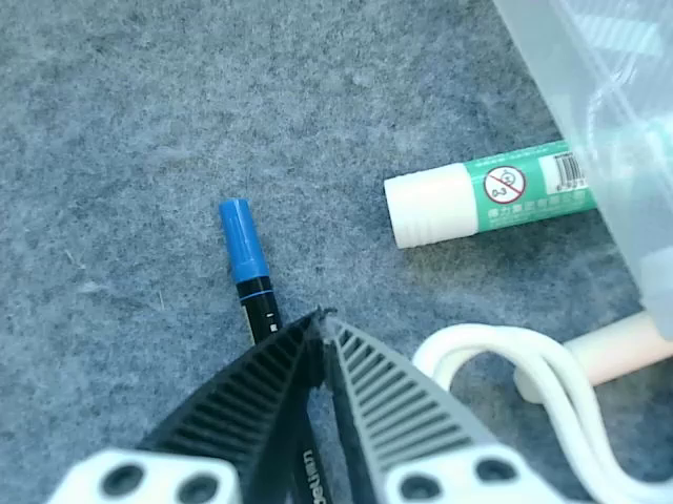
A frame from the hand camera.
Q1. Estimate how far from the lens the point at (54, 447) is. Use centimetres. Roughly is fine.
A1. About 14 cm.

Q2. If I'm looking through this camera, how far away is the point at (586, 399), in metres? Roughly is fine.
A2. Roughly 0.11 m.

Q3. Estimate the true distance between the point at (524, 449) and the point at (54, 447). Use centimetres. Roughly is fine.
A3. Approximately 13 cm.

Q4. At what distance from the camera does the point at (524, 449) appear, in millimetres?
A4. It's roughly 126 mm from the lens.

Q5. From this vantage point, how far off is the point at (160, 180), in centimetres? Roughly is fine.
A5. That's 15 cm.

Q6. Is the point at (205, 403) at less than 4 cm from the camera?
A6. no

